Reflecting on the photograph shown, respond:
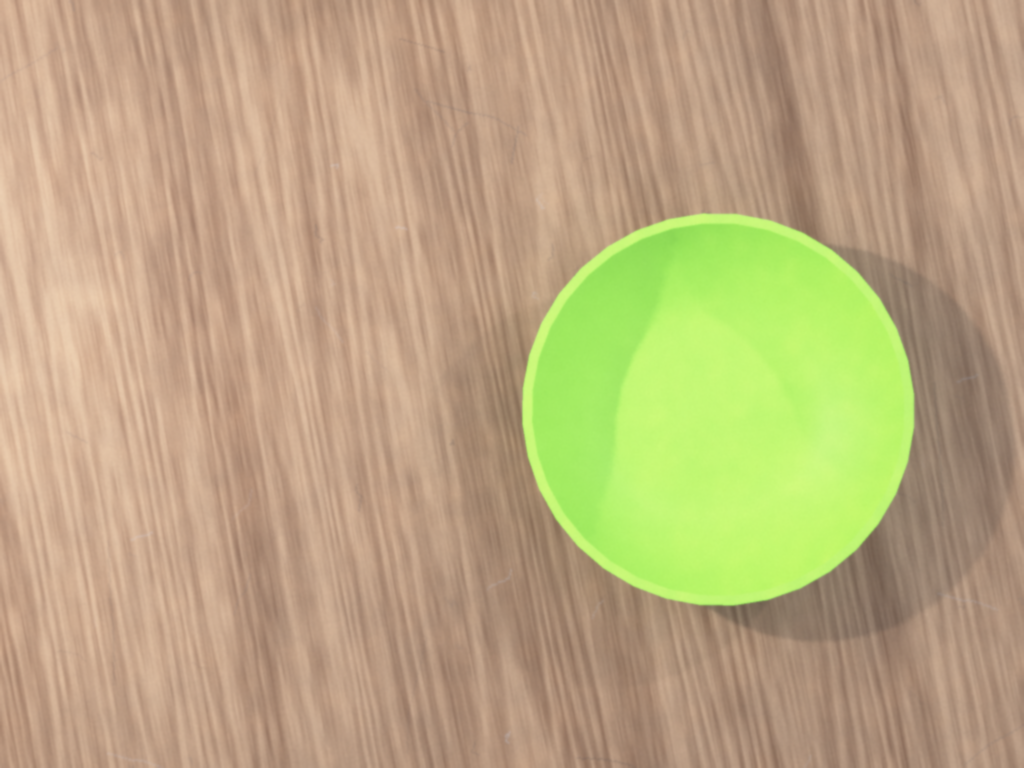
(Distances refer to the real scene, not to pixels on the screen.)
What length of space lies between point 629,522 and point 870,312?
4.15 inches

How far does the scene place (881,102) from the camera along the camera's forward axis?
480 millimetres

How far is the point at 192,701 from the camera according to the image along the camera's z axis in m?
0.47

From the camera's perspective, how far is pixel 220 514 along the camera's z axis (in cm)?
47.5

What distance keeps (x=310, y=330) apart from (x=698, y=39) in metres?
0.17

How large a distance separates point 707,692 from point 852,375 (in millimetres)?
119

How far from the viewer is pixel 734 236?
0.45m

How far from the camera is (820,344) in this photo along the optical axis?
1.534 feet

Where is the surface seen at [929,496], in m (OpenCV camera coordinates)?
(0.145, 0.039, 0.476)

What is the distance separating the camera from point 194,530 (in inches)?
18.70

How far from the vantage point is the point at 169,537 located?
1.558ft

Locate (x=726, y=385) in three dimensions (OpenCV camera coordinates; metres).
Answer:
(0.074, 0.001, 0.473)

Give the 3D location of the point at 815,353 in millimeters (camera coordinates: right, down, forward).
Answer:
(104, -10, 469)

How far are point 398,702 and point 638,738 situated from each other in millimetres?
83

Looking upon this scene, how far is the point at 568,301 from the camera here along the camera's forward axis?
0.45 metres

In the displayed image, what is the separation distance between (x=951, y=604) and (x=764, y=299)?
12.4cm

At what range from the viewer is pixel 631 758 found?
472mm

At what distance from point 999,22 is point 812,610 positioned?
0.708 ft

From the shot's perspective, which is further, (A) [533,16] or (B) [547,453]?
(A) [533,16]
